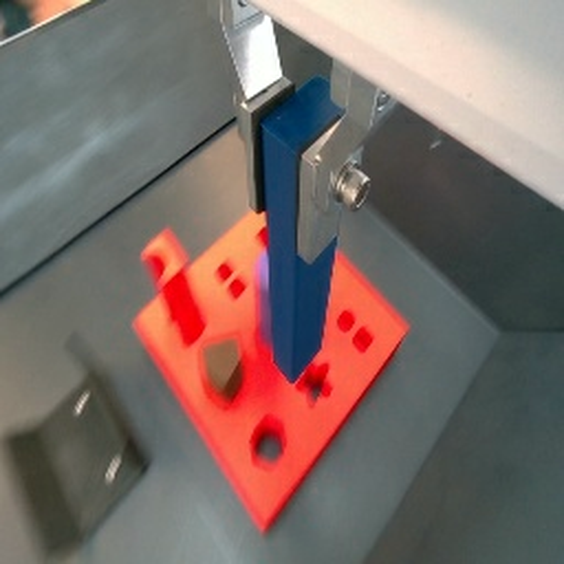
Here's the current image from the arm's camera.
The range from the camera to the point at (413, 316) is 465mm.
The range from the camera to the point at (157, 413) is 413mm.
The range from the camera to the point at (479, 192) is 417mm.
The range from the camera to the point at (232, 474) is 341mm.
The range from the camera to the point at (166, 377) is 431mm.
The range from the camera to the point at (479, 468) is 342mm.
